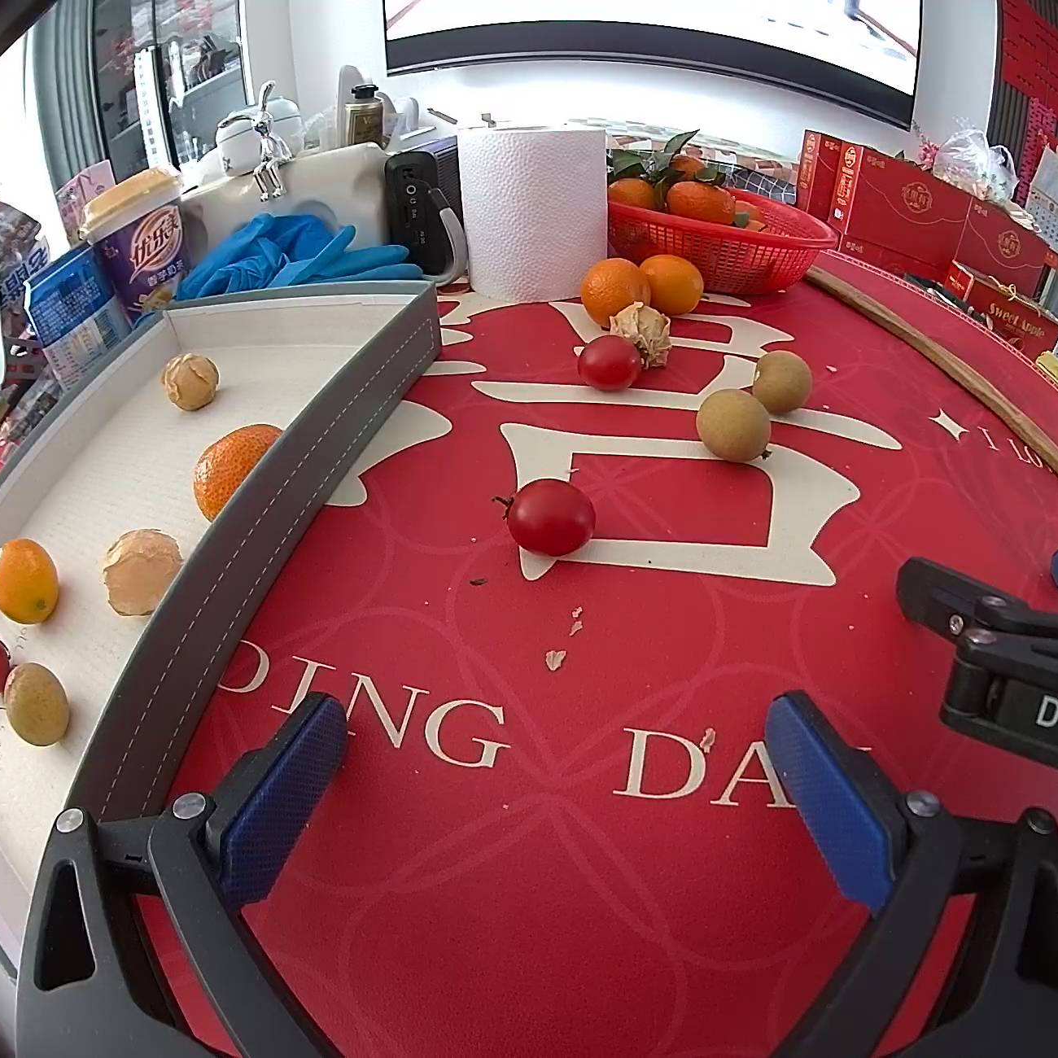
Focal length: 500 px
Someone facing the camera is told to glance toward the tray at (321, 361). With 12 o'clock straight ahead, should they glance nearer 9 o'clock or 3 o'clock? -> 3 o'clock
Were the tangerine at (673, 281) and the small orange fruit at (225, 465) swapped, would the camera then see the tangerine at (673, 281) to the right or left of the small orange fruit at (225, 465)? -> Left
Would `dist(the tangerine at (673, 281)) < dist(the tomato at (551, 516))` evaluate to true, with dist measured from the camera? -> No
Sliding the tangerine at (673, 281) straight sideways in the image until it meets the small orange fruit at (225, 465), which direction would it travel: right or left? -> Left
